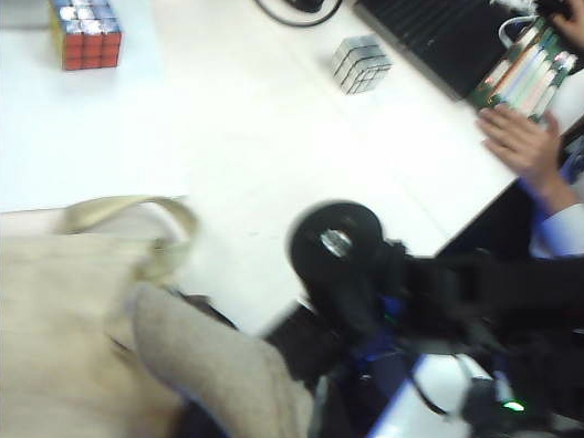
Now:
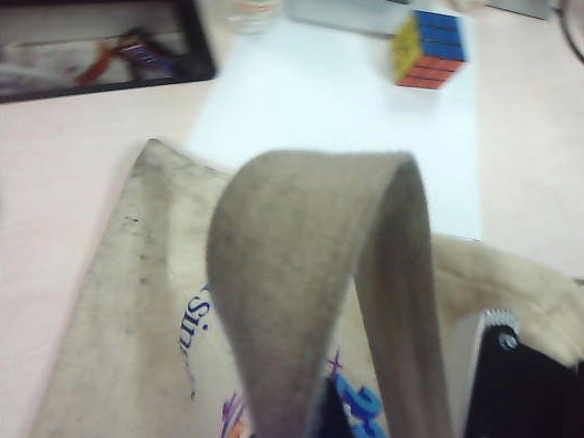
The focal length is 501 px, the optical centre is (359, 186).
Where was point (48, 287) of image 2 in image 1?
out of view
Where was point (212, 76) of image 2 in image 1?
out of view
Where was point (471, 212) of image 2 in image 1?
[171, 173]
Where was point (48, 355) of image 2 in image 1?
out of view
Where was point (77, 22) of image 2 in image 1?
out of view
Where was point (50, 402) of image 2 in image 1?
out of view
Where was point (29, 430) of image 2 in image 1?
out of view
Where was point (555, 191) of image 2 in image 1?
[262, 137]
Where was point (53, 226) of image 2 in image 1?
out of view
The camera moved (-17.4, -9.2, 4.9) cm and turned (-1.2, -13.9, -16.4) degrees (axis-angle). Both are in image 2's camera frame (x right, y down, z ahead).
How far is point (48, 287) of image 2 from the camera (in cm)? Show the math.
In image 1: out of view, so can't triangulate
Depth ≈ 36.4 cm
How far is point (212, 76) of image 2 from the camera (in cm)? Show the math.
In image 1: out of view, so can't triangulate
Depth ≈ 47.5 cm
